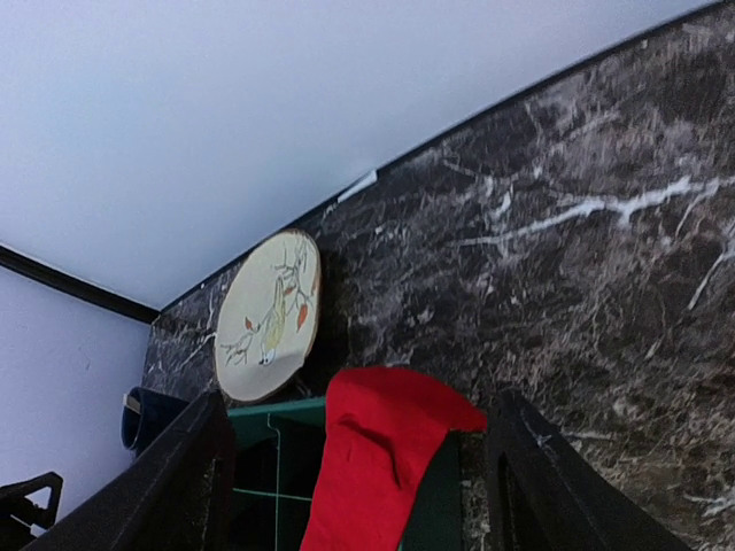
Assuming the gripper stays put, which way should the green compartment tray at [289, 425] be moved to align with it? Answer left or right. right
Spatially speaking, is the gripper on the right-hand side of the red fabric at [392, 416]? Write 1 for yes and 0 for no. 0
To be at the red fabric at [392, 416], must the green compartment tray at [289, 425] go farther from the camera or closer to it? closer
